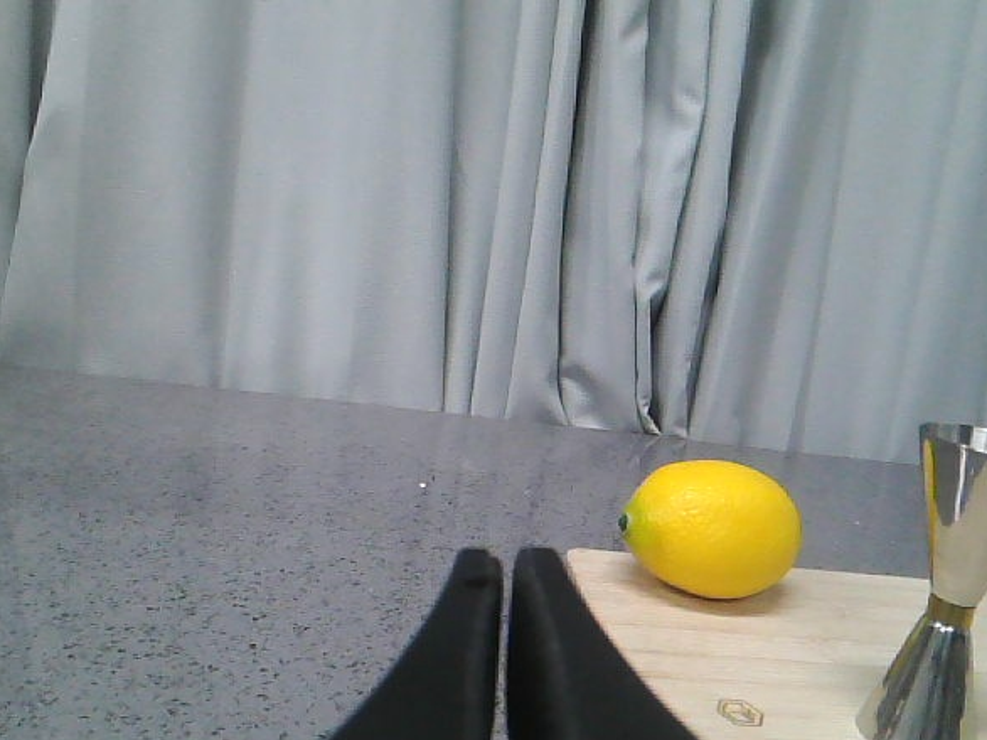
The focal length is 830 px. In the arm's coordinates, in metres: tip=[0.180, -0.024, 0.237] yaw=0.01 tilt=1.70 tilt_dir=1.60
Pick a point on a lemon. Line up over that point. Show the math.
Lemon: at (711, 528)
Spot straight below the gripper: below the image
Offset right in the image ≈ 0.108 m
Offset up in the image ≈ 0.242 m
Image right, in the arm's axes = (cos(yaw), sin(yaw)) = (cos(0.01), sin(0.01)) = (1.000, 0.010)
Image up, in the arm's axes = (-sin(yaw), cos(yaw)) = (-0.010, 1.000)
Move = offset right · image right + offset up · image up = 0.108 · (1.000, 0.010) + 0.242 · (-0.010, 1.000) = (0.106, 0.243) m
New position = tip + move = (0.180, -0.024) + (0.106, 0.243) = (0.286, 0.219) m
Distance to move = √(0.106² + 0.243²) = 0.265 m
Lined up before the move (within 0.02 m)? 0.265 ≥ 0.02, so no
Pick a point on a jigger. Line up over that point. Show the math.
Jigger: at (959, 599)
Spot straight below the gripper: below the image
Offset right in the image ≈ 0.172 m
Offset up in the image ≈ 0.160 m
Image right, in the arm's axes = (cos(yaw), sin(yaw)) = (cos(0.01), sin(0.01)) = (1.000, 0.010)
Image up, in the arm's axes = (-sin(yaw), cos(yaw)) = (-0.010, 1.000)
Move = offset right · image right + offset up · image up = 0.172 · (1.000, 0.010) + 0.160 · (-0.010, 1.000) = (0.170, 0.162) m
New position = tip + move = (0.180, -0.024) + (0.170, 0.162) = (0.350, 0.138) m
Distance to move = √(0.170² + 0.162²) = 0.235 m
Lined up before the move (within 0.02 m)? 0.235 ≥ 0.02, so no
